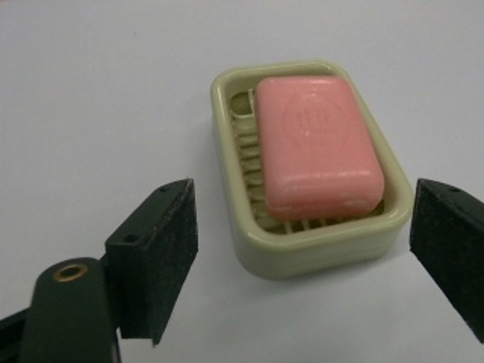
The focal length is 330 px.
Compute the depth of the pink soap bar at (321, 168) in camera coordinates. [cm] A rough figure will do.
Approximately 14 cm.
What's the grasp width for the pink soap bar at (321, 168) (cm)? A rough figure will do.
5 cm, roughly.
